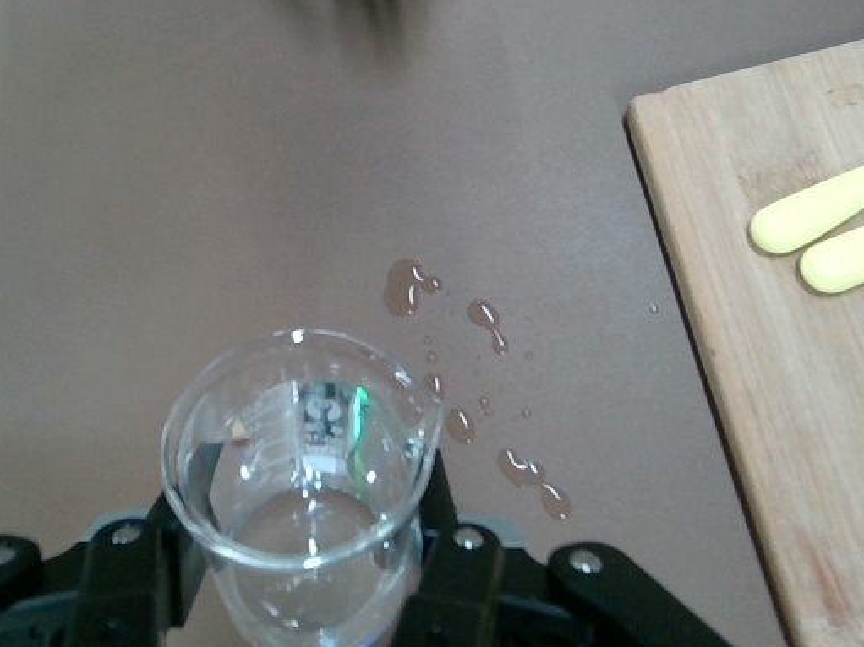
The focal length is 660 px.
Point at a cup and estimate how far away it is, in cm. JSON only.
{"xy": [298, 445], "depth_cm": 16.8}
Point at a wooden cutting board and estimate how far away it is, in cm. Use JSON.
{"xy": [798, 360], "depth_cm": 27.6}
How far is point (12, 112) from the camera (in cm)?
41.5
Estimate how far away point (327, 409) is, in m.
0.175
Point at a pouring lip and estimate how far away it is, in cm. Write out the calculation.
Position in the image: (178, 434)
Endpoints: (167, 421), (429, 480)
Span in the image = sqrt((429 - 167)^2 + (480 - 421)^2) = 269 px
Real span: about 6.1 cm
Depth = focal length * real span / span in the image = 660 * 6.1 / 269 = 15.0 cm
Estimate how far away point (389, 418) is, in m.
0.176
